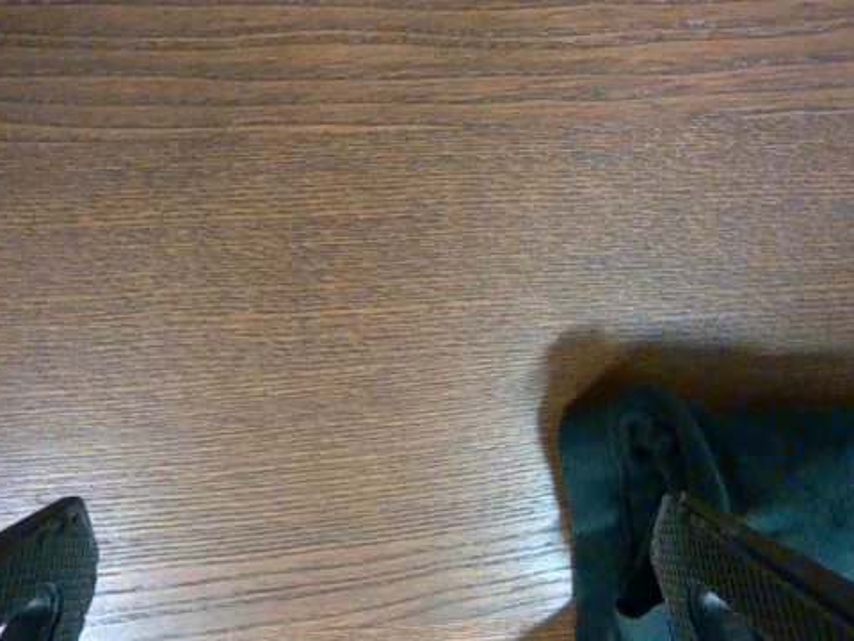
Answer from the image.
The along-axis distance from the fingertips to the dark fabric located at (826, 474) works out to 78 millimeters.
The lateral move that lines the hand up with the dark fabric located at (826, 474) is 149 millimeters to the right.
